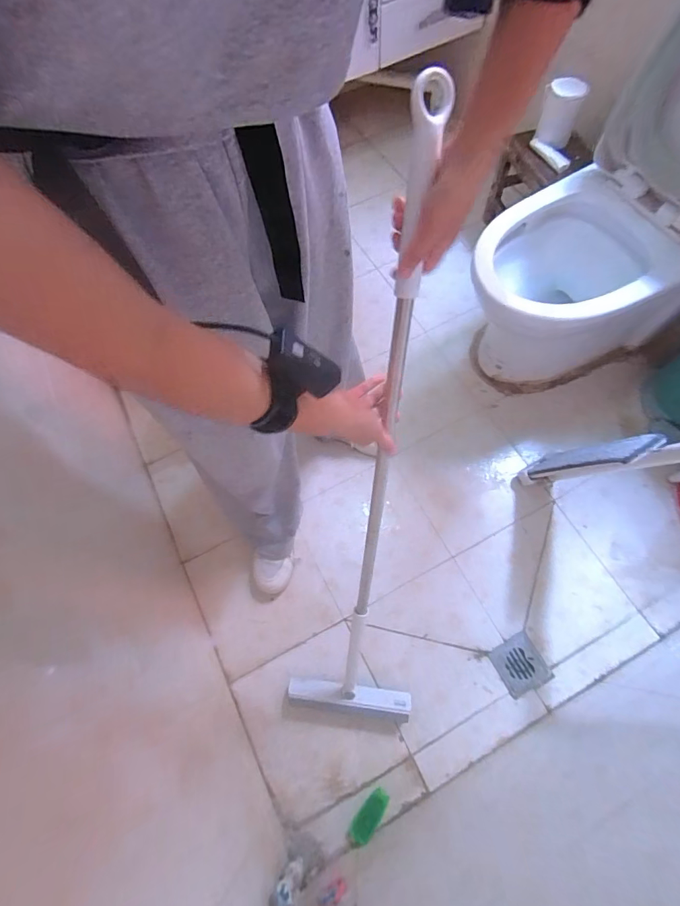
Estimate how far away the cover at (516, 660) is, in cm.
96.1
